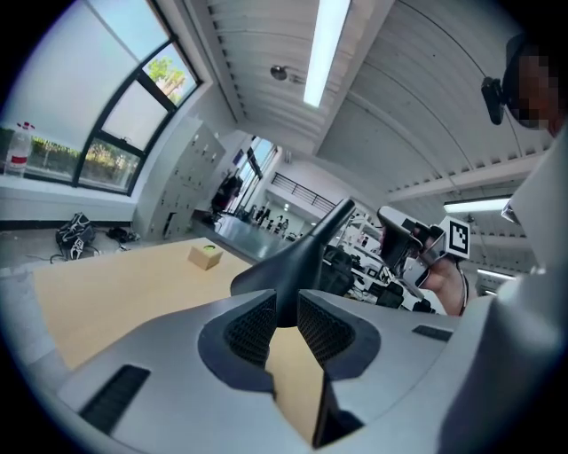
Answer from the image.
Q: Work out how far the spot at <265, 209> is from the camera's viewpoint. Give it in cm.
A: Estimated at 475 cm.
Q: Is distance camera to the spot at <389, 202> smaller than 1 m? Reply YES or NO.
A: NO
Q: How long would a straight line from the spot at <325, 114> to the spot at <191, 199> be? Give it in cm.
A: ~251 cm
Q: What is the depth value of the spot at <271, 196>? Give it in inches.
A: 185 in from the camera.
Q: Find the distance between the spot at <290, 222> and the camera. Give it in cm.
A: Depth: 472 cm.
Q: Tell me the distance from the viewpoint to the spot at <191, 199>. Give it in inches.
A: Roughly 78 in from the viewpoint.
